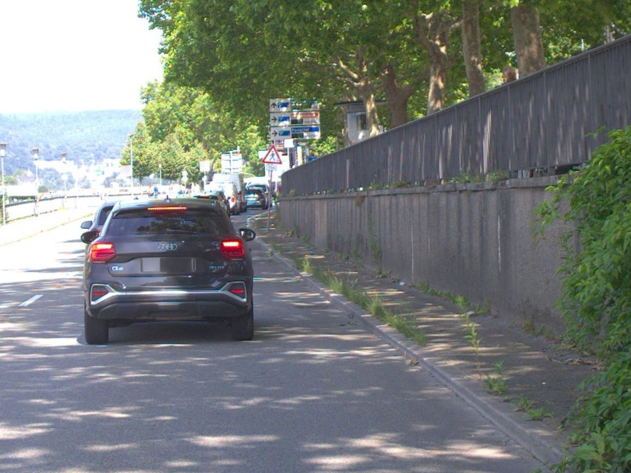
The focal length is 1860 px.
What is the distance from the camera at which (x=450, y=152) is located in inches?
1026

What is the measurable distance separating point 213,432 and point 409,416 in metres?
1.49

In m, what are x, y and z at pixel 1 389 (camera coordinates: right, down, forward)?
(-2.57, 1.24, 15.23)

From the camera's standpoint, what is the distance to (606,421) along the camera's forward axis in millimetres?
10392

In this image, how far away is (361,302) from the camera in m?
25.1

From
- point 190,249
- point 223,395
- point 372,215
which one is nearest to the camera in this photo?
point 223,395

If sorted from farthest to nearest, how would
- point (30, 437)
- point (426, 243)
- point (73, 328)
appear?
1. point (426, 243)
2. point (73, 328)
3. point (30, 437)

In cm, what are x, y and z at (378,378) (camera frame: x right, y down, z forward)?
(52, 117, 1541)

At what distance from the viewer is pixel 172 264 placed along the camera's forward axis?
18.7m

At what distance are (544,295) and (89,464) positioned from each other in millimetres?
7865

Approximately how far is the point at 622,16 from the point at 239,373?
38799mm

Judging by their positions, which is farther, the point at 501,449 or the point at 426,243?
the point at 426,243

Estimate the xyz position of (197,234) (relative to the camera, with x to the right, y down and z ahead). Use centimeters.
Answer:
(-119, -2, 1877)

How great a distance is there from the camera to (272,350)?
1852 cm

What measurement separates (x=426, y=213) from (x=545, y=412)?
52.4 feet

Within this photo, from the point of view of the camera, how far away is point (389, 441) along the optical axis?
11635mm

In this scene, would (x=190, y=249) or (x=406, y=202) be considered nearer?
(x=190, y=249)

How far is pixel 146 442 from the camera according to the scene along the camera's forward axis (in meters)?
11.7

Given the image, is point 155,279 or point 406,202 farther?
point 406,202

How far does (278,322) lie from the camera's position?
2302 cm

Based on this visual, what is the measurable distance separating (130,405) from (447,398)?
236 centimetres

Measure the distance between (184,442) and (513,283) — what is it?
838 cm

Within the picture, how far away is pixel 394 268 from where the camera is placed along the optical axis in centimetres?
3220
